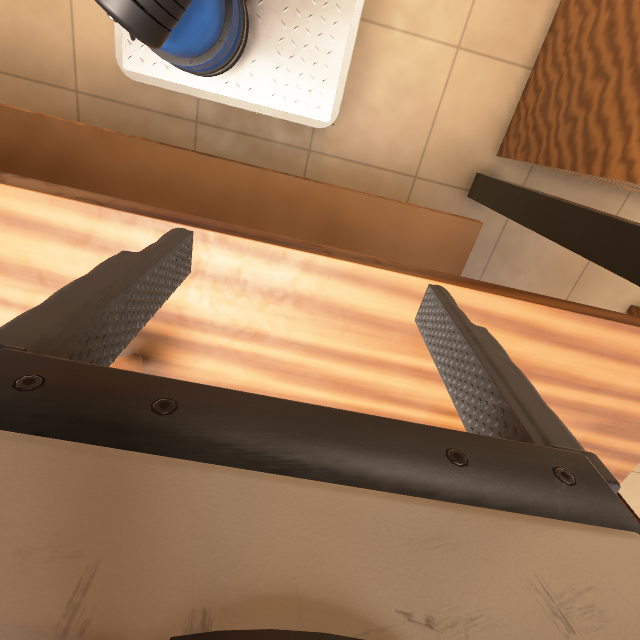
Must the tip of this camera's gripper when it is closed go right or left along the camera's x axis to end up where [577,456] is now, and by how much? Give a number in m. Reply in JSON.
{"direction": "right", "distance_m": 0.064}

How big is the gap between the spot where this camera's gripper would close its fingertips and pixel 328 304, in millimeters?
311

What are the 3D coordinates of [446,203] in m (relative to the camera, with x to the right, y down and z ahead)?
(0.432, -0.398, 1.278)

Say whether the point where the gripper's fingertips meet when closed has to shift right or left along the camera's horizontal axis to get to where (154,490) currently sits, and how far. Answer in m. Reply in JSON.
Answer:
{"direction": "left", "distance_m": 0.019}

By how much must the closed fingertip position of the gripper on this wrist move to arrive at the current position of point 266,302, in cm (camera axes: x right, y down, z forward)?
(-6.9, -0.1, 31.0)

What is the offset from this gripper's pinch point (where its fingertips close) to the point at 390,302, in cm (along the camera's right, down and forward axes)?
(10.3, -0.1, 30.9)

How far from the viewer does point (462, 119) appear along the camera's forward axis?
45.62 inches

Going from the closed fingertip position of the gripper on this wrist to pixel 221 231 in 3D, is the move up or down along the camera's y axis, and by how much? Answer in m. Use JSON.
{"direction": "up", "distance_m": 0.090}

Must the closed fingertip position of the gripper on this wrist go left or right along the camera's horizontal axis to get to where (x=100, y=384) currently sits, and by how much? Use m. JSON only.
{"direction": "left", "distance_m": 0.037}

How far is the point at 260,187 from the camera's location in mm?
1047

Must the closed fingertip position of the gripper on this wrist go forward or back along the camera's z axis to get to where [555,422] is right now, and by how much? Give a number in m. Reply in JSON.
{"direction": "back", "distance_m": 0.092}

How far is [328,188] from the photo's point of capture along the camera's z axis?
1047mm

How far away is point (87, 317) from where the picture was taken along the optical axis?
0.108 metres

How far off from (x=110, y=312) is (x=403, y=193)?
1.269m

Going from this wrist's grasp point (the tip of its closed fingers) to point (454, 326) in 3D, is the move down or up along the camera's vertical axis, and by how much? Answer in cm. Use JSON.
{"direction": "down", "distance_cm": 2.6}

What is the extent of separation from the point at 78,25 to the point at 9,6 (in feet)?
0.603

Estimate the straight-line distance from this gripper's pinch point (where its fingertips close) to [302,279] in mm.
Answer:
296

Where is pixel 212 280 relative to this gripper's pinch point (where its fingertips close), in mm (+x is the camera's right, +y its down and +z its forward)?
(-139, -30, 295)

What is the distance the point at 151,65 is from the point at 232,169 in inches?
11.12

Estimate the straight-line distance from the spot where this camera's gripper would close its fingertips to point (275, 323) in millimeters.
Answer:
332
